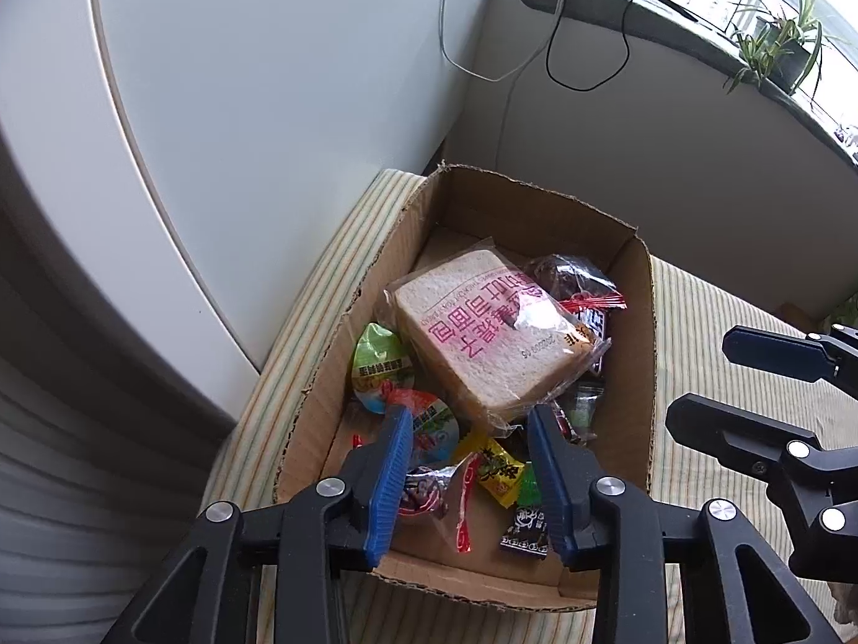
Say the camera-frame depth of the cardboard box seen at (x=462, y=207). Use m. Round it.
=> 0.30 m
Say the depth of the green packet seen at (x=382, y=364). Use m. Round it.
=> 0.21 m
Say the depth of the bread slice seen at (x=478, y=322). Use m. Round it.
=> 0.21 m
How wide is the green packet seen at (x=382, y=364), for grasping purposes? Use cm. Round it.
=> 4 cm
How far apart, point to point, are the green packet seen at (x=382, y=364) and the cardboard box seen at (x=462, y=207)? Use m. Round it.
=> 0.15 m
